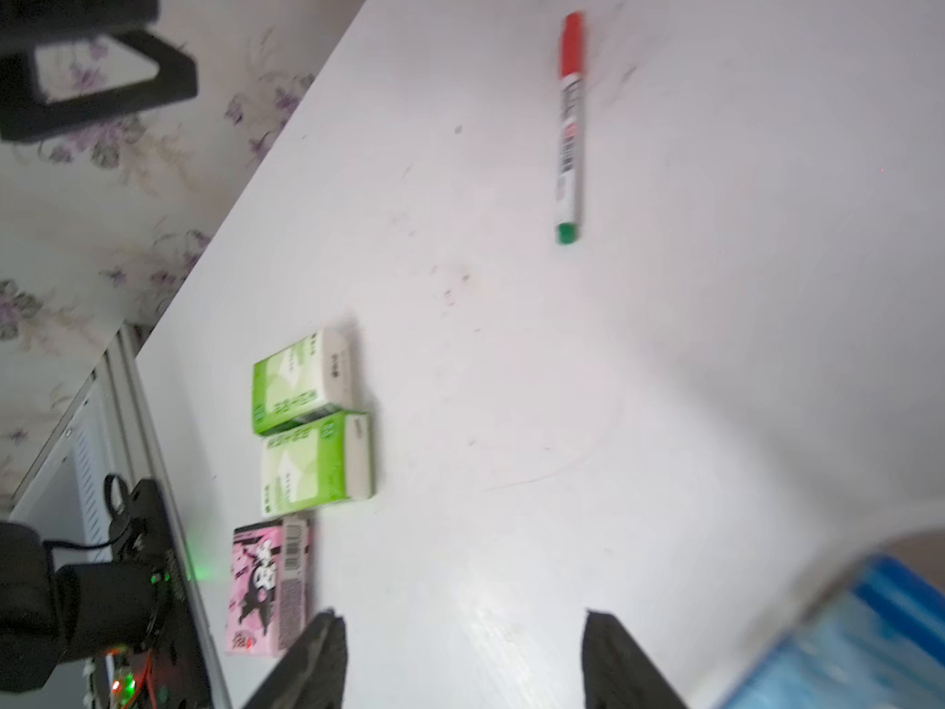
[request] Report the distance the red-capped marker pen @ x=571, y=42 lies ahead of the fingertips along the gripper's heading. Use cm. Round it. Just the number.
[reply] 26
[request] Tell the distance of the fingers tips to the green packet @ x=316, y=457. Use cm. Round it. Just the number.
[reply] 20
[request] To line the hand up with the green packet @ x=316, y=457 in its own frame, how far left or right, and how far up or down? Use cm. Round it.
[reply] left 8, then down 8
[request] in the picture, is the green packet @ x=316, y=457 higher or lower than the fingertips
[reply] higher
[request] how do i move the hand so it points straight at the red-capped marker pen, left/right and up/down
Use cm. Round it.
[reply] right 7, then up 13
